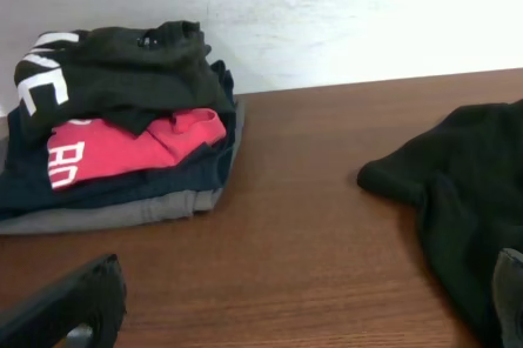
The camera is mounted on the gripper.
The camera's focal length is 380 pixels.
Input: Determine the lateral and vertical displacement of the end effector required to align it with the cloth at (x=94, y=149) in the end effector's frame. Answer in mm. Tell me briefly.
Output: Go 204 mm to the left and 96 mm down.
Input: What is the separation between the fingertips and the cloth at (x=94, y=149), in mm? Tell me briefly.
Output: The cloth at (x=94, y=149) sits 333 mm from the gripper's fingertips.
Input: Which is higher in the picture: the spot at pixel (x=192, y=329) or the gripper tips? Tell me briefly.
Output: In the picture, the gripper tips appear higher than the spot at pixel (x=192, y=329).
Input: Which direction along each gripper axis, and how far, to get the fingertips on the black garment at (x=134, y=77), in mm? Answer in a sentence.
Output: You'd move 177 mm to the left, 41 mm down and 297 mm forward.
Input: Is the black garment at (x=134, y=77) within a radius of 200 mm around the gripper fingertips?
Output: No
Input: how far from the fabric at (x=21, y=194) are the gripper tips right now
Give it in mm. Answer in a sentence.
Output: Measured at the fingertips, my distance to the fabric at (x=21, y=194) is 382 mm.
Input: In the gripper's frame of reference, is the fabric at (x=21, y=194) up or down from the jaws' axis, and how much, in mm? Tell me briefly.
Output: Go 135 mm down.
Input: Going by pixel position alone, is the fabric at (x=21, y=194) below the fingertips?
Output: No.
